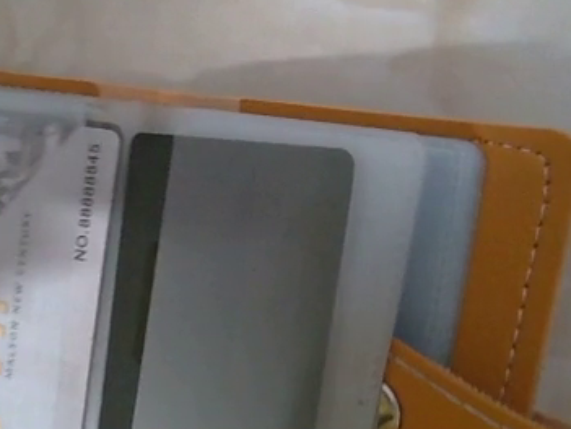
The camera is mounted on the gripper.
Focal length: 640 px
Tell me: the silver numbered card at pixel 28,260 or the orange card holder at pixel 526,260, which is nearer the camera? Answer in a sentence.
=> Of the silver numbered card at pixel 28,260 and the orange card holder at pixel 526,260, the lower depth value goes to the orange card holder.
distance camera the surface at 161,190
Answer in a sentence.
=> From the viewpoint of this photo, the surface at 161,190 is 117 mm away.
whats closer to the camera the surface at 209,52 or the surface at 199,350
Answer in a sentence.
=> From the camera's viewpoint, the closer of the surface at 209,52 and the surface at 199,350 is the surface at 199,350.
